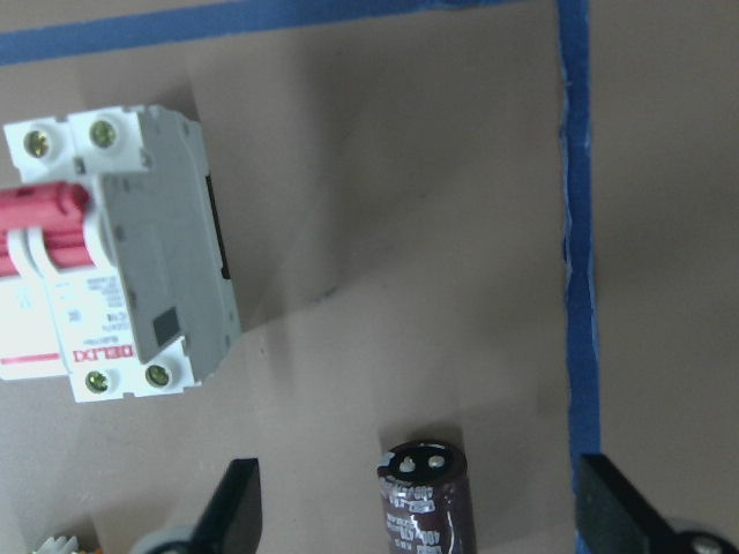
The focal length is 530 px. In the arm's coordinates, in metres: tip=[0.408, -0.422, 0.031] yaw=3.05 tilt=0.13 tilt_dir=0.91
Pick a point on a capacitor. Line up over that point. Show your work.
Capacitor: pixel (424, 484)
Going straight down, the gripper lands at: (413, 421)
Offset right in the image ≈ 0.004 m
Offset up in the image ≈ -0.009 m
Image right, in the arm's axes = (cos(yaw), sin(yaw)) = (cos(3.05), sin(3.05)) = (-0.996, 0.091)
Image up, in the arm's axes = (-sin(yaw), cos(yaw)) = (-0.091, -0.996)
Move = offset right × image right + offset up × image up = 0.004 × (-0.996, 0.091) + (-0.009) × (-0.091, -0.996) = (-0.003, 0.009) m
Goal = tip + move = (0.408, -0.422) + (-0.003, 0.009) = (0.405, -0.413) m
Distance to move = √((-0.003)² + 0.009²) = 0.009 m
Lined up already (within 0.02 m)? 0.009 < 0.02, so yes
